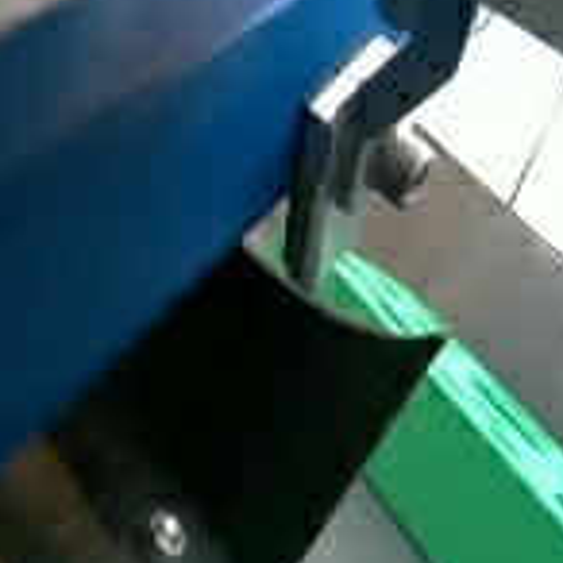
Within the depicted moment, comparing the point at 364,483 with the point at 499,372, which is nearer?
the point at 364,483

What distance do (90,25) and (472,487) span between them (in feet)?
0.76

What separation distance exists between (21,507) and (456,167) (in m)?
0.53

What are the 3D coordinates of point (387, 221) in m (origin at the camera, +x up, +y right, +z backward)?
(0.043, 0.099, -0.589)

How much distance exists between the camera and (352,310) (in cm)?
31.0

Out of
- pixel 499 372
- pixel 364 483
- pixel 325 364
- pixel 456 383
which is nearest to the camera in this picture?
pixel 325 364

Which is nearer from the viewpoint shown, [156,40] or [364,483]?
[156,40]

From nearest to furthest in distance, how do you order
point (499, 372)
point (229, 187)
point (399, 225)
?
point (229, 187) → point (499, 372) → point (399, 225)

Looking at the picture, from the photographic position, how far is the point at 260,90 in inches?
4.33

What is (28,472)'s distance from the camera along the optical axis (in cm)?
12.3

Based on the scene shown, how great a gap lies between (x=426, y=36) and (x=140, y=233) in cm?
5.1

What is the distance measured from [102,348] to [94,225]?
0.02m

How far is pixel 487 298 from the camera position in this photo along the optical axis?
0.56 m

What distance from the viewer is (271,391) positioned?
6.05 inches

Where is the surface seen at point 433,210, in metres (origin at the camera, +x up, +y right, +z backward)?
(0.050, 0.139, -0.581)

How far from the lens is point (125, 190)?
3.65 inches

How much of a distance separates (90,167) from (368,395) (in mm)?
82

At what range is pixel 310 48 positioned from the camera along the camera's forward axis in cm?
11.5

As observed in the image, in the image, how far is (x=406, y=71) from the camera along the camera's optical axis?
10.3 centimetres

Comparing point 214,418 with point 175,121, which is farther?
point 214,418

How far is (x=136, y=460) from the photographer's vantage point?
155mm

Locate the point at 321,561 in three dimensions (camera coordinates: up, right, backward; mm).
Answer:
(-72, 13, -210)

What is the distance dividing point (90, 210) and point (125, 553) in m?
0.07
